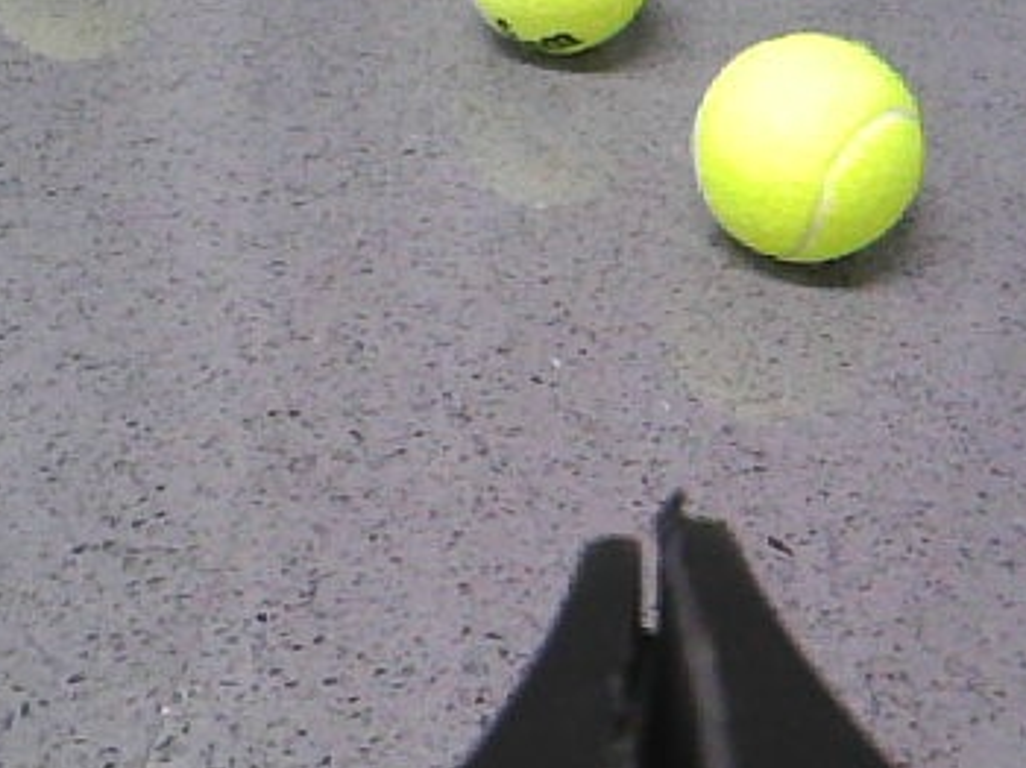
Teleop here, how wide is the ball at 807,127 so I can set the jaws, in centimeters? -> Around 6.3 centimeters
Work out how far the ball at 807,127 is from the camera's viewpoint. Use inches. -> Around 15.4 inches
